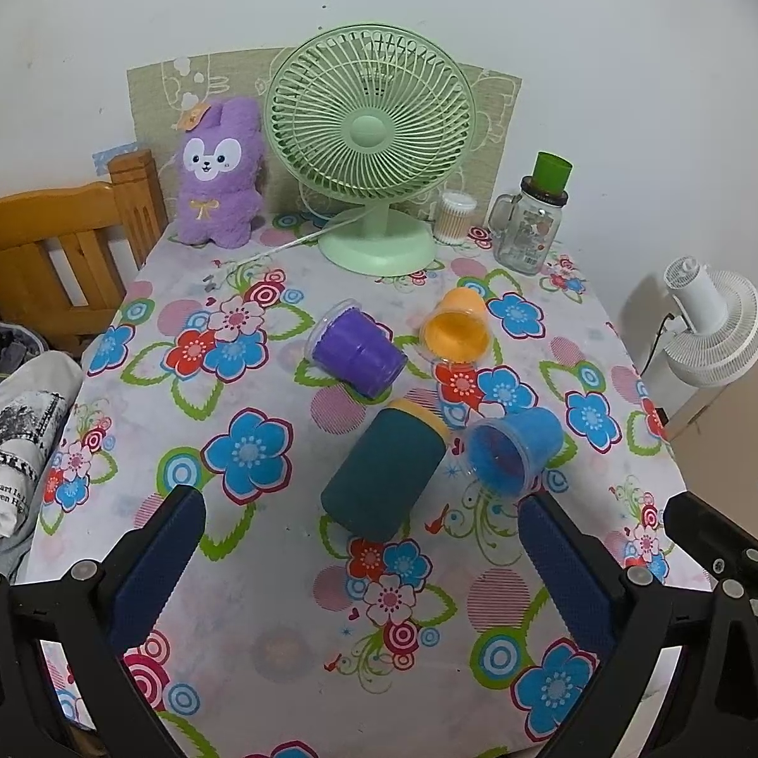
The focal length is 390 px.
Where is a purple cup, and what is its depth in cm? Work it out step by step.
Position in the image: (348, 343)
Endpoints: (320, 321), (394, 379)
Apparent size = √((394 − 320)² + (379 − 321)²) = 94 px
Actual size ≈ 8.8 cm
Depth = focal length × actual size ÷ apparent size = 390 × 8.8 ÷ 94 = 36.5 cm
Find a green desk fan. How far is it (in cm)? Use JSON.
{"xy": [368, 109], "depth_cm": 30.1}
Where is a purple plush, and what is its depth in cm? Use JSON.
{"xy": [221, 152], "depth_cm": 44.5}
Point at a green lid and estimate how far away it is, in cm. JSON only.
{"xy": [551, 172], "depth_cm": 42.6}
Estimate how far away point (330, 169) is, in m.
0.368
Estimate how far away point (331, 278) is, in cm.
50.1
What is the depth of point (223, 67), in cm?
40.0
